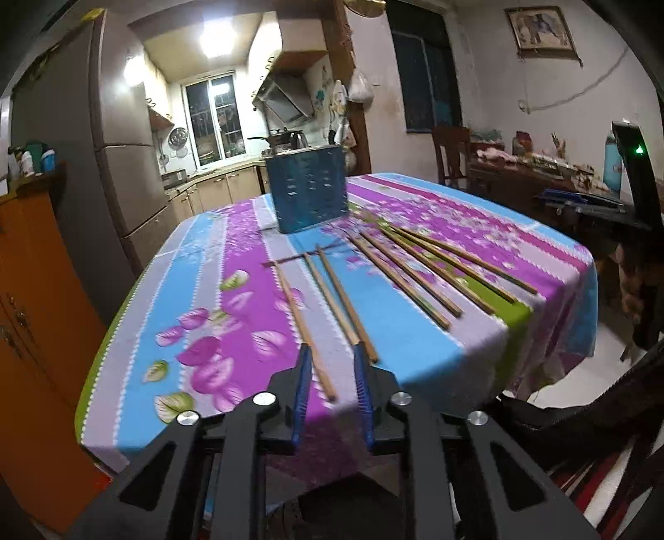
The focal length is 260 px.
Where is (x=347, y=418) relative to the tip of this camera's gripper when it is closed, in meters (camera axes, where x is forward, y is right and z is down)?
(0.032, 0.011, 0.061)

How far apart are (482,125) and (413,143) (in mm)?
862

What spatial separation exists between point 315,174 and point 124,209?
0.756 m

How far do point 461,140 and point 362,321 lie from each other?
222.4 centimetres

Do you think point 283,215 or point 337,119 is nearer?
point 283,215

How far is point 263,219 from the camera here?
0.548m

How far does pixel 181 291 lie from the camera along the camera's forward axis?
1.077 ft

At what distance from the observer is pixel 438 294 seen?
0.801 feet

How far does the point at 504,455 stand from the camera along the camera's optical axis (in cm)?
4.4

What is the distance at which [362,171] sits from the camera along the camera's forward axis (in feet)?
5.506

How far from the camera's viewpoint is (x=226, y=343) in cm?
22.8

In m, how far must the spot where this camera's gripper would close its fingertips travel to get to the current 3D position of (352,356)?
0.074

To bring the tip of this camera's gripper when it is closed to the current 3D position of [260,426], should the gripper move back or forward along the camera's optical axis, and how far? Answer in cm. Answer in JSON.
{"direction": "back", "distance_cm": 6.8}

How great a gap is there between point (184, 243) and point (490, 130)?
237.5cm

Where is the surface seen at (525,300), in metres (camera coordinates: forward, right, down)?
(0.214, 0.206, 0.018)

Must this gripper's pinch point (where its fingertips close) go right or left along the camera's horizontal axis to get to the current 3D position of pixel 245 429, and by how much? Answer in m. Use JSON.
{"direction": "left", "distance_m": 0.023}

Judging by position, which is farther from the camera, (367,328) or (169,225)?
(169,225)

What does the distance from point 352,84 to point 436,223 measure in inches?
57.83

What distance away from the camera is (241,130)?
3019 mm

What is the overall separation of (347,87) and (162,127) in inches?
100.38

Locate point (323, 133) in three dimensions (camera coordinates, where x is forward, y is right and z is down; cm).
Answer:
(205.4, -6.9, -136.4)

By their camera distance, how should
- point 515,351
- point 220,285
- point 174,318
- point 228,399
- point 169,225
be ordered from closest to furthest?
point 228,399, point 515,351, point 174,318, point 220,285, point 169,225

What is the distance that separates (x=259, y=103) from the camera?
265.7 cm

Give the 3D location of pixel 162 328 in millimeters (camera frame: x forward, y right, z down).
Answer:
(258, -204, 56)

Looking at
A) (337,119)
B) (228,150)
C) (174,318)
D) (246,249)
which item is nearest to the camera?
(174,318)

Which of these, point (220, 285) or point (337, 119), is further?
point (337, 119)

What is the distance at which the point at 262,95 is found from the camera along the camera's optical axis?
226.9cm
